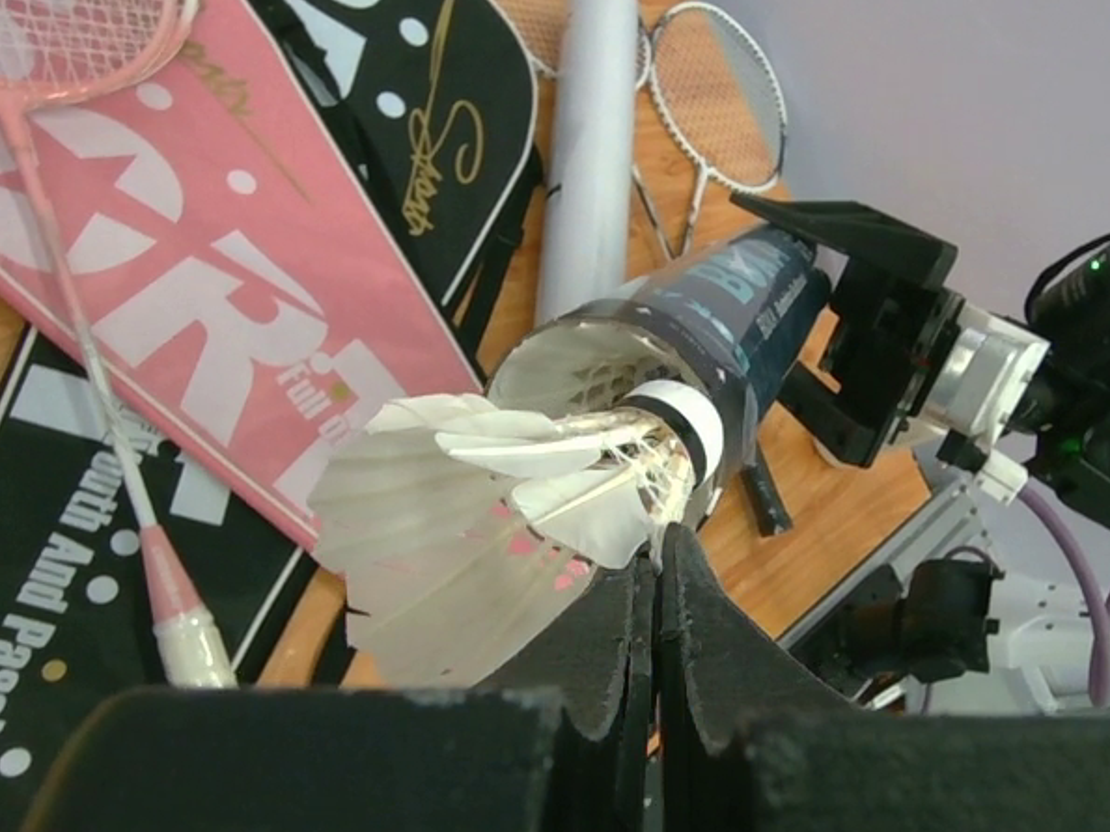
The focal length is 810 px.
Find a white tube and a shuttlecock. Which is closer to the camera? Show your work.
White tube: pixel (597, 77), depth ≈ 63.7 cm
Shuttlecock: pixel (482, 499), depth ≈ 14.2 cm
Compare the depths: 14.2 < 63.7
Closer to the camera: shuttlecock
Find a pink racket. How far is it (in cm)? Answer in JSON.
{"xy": [4, 49], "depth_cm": 40.8}
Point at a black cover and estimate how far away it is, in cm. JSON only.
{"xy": [8, 571], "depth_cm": 35.8}
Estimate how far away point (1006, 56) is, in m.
0.776
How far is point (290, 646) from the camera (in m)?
0.435
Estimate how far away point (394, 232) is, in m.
0.528
